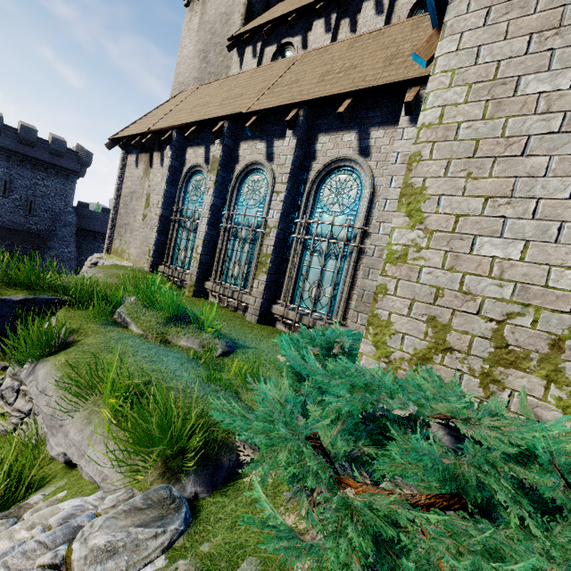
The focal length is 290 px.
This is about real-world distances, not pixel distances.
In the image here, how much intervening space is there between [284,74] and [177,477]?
36.0ft

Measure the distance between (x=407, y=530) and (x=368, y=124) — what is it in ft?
24.4

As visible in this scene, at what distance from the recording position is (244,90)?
9969 millimetres

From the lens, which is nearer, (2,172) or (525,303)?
(525,303)

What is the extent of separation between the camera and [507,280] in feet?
8.63

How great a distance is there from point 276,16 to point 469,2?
1322 centimetres

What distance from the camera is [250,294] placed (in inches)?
334

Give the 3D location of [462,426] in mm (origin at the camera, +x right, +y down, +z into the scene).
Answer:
(1254, 995, 2021)

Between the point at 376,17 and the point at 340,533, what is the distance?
1377cm

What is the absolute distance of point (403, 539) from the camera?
1.35 meters

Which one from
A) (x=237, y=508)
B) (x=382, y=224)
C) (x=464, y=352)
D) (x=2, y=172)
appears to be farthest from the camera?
(x=2, y=172)

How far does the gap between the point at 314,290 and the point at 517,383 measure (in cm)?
508

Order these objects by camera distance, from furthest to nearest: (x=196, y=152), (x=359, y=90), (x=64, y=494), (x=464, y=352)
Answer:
(x=196, y=152) → (x=359, y=90) → (x=64, y=494) → (x=464, y=352)

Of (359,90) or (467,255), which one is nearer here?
(467,255)

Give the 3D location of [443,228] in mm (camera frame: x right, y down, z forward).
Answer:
(1647, -589, 2969)

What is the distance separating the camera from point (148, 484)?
2693 millimetres

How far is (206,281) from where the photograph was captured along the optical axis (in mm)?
9641

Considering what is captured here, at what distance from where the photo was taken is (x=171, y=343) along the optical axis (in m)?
5.38

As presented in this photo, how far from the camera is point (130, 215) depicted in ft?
44.2

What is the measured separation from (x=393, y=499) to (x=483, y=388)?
1.81 metres

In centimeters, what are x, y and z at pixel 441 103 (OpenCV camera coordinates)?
(167, -196, 307)

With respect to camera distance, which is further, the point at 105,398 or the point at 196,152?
the point at 196,152

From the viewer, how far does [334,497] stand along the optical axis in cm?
152
